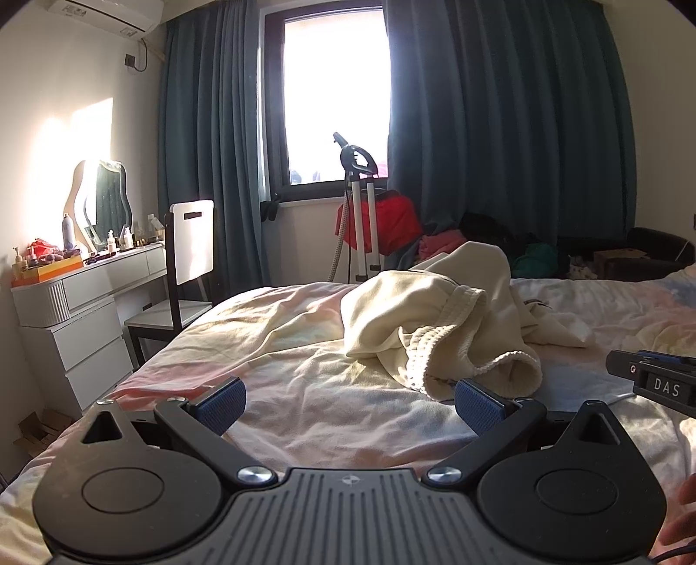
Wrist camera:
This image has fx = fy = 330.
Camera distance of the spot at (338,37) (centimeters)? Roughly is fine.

145

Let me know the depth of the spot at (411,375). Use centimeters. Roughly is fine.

42

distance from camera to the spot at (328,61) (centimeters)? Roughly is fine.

151

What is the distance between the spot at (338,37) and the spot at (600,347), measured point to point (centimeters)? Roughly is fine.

200

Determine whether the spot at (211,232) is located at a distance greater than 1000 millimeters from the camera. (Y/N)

Y

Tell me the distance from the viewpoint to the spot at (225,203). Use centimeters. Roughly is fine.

170

